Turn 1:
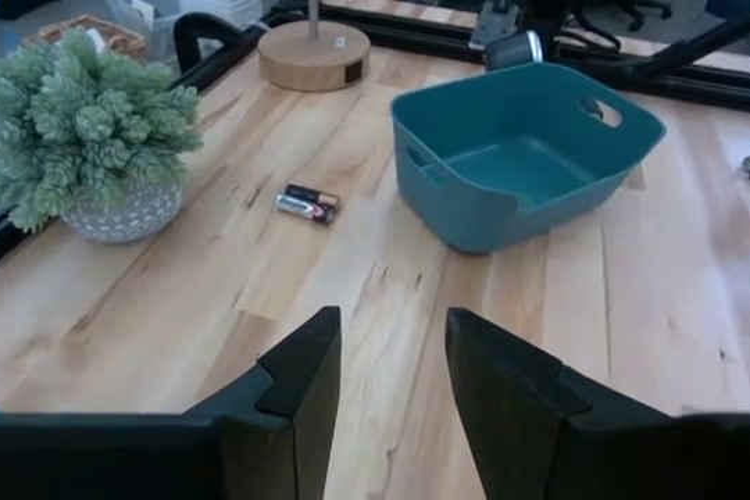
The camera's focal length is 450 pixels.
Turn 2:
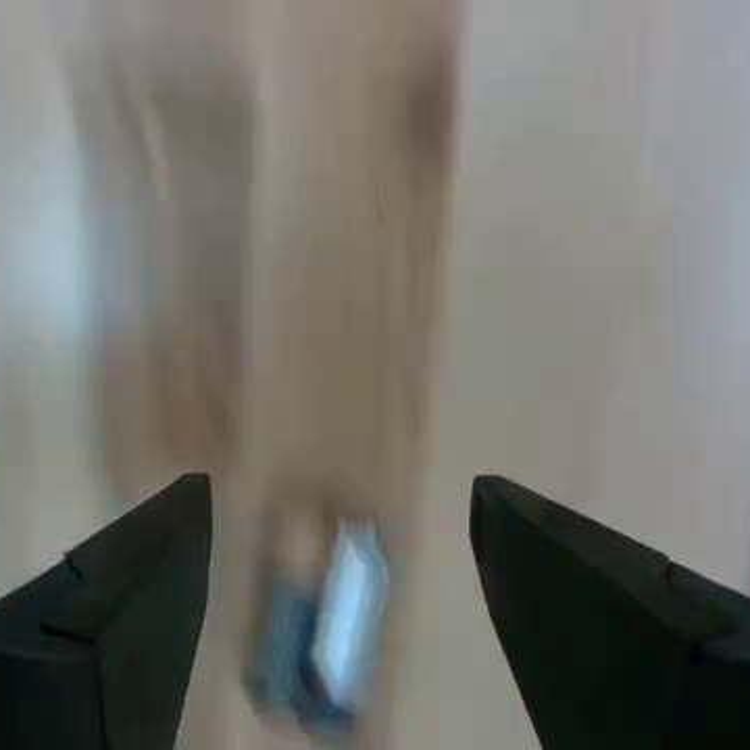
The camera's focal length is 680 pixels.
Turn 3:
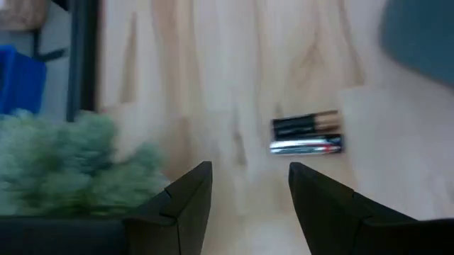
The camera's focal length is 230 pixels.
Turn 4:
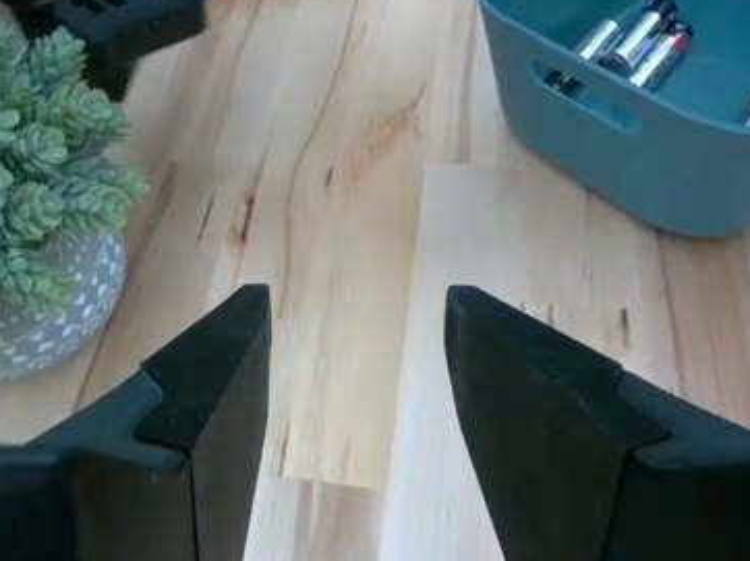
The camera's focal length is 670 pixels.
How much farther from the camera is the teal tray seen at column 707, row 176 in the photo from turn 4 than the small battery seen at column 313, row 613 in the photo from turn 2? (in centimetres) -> 6.2 cm
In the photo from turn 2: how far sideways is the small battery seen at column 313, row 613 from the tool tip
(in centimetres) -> Left 0.2 cm
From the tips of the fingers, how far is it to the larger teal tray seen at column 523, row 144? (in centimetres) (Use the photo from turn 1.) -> Roughly 41.1 cm
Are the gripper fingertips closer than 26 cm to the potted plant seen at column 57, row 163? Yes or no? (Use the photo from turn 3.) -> Yes
